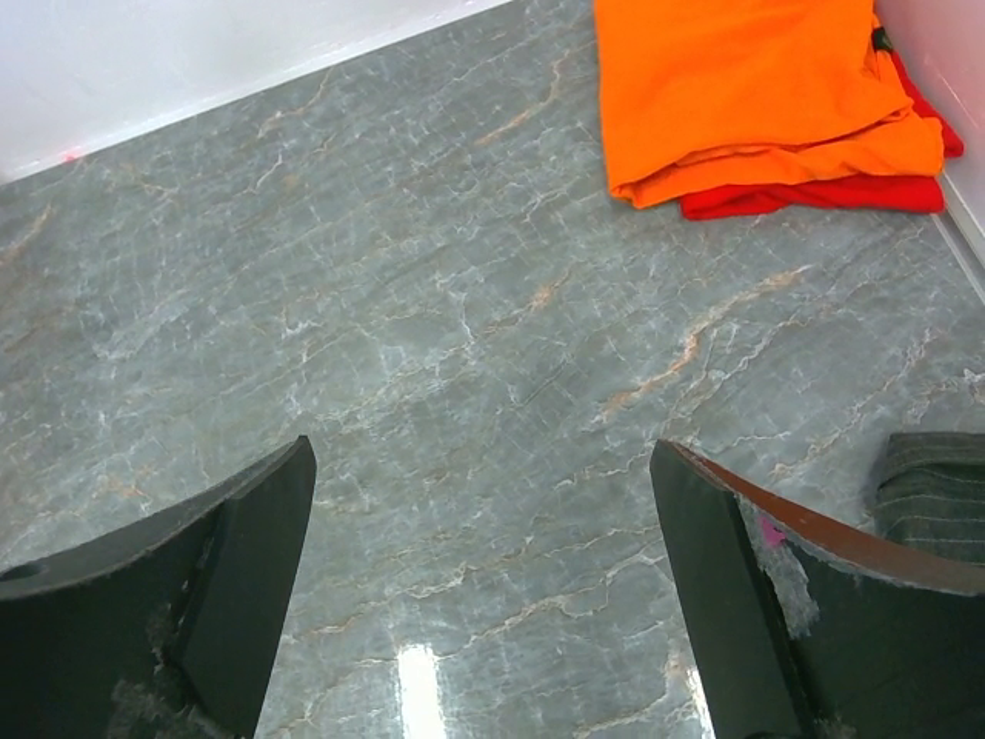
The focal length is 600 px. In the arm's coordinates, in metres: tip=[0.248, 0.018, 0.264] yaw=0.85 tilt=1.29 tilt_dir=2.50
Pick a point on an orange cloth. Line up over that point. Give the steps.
Orange cloth: at (727, 91)
Going straight down, the gripper lands at: (592, 563)
Gap right in the picture ≈ 0.126 m
Gap up in the picture ≈ 0.313 m
Picture right, in the arm's axes = (cos(yaw), sin(yaw)) = (cos(0.85), sin(0.85)) = (0.660, 0.751)
Picture up, in the arm's axes = (-sin(yaw), cos(yaw)) = (-0.751, 0.660)
Move = gap right × picture right + gap up × picture up = 0.126 × (0.660, 0.751) + 0.313 × (-0.751, 0.660) = (-0.152, 0.301) m
New position = tip + move = (0.248, 0.018) + (-0.152, 0.301) = (0.096, 0.319) m
Length of the move = √((-0.152)² + 0.301²) = 0.337 m
Already lined up (within 0.02 m)? 0.337 ≥ 0.02, so no
